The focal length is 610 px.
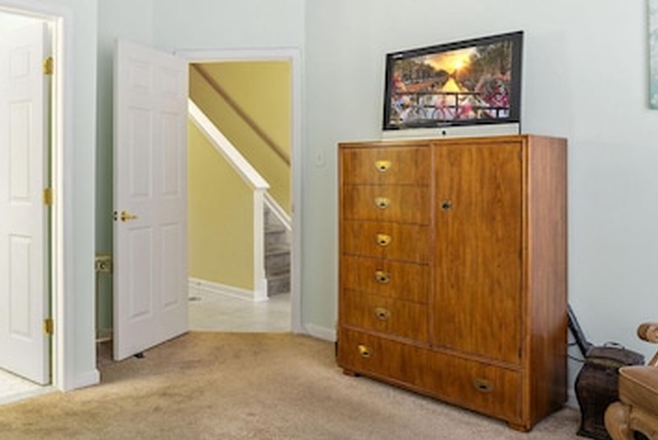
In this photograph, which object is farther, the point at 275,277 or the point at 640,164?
the point at 275,277

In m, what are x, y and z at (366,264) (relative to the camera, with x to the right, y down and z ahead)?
(0.19, 0.24, 3.50)

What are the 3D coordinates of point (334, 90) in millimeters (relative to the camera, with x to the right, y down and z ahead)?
(24, -918, 4290)

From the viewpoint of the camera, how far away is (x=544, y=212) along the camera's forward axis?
3.04 m

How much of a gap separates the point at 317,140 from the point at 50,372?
7.77ft

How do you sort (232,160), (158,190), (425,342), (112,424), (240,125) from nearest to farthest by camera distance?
1. (112,424)
2. (425,342)
3. (158,190)
4. (232,160)
5. (240,125)

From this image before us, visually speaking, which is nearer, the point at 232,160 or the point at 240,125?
the point at 232,160

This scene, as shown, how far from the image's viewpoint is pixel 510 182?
2940 millimetres

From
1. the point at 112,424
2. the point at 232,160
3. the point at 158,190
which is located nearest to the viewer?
the point at 112,424

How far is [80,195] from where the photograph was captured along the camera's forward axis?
3.17 meters

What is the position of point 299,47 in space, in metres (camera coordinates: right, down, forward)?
(-0.23, -1.28, 4.44)

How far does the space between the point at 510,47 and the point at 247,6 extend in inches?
79.7

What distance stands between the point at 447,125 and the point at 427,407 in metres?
1.47

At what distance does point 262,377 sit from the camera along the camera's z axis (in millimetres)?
3537

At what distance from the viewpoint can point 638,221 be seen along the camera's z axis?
314cm

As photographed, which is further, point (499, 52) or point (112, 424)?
point (499, 52)

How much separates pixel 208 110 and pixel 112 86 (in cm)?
286

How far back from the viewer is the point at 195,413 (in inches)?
116

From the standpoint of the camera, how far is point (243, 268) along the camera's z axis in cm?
571

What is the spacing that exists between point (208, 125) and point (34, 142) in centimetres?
277

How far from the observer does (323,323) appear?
4.46 metres

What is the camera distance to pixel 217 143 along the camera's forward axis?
567 centimetres

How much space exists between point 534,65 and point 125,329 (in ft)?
9.33
